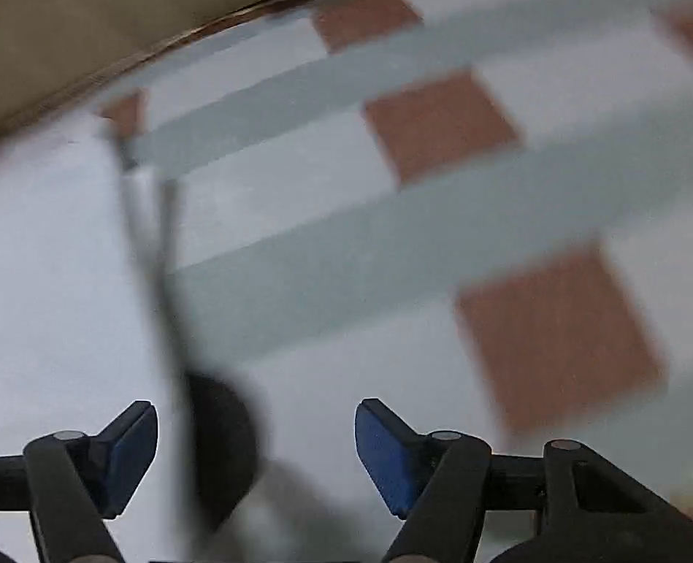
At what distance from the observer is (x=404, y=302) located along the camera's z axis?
19.0cm

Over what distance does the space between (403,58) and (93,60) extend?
29.5 centimetres

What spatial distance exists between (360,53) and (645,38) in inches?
6.24

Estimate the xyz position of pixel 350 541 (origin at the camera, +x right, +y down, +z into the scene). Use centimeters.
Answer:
(0.3, 7.6, 14.8)

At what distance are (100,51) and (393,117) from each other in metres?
0.31

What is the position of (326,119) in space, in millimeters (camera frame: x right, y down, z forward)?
(-9, -79, 259)

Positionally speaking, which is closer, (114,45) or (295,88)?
(295,88)

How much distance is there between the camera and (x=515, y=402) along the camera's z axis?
159 mm

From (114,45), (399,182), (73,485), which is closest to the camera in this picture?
(73,485)

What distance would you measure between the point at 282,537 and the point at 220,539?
0.02m

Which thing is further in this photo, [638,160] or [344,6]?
[344,6]

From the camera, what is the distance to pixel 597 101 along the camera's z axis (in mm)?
216

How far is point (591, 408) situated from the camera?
15.0cm

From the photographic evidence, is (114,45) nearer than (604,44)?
No

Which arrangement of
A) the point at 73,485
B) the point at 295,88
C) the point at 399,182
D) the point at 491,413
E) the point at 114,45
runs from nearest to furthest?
the point at 73,485, the point at 491,413, the point at 399,182, the point at 295,88, the point at 114,45

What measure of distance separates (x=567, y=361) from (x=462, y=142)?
10.6 centimetres

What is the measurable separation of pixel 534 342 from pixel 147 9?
39.5 cm

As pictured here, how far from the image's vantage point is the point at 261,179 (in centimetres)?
24.7

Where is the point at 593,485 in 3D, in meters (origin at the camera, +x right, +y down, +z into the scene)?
(0.042, 0.033, 0.080)

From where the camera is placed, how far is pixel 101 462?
0.09 m

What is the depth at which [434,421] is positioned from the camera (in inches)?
6.43

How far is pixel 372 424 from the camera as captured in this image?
4.56 inches

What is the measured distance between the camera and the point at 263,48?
12.83 inches
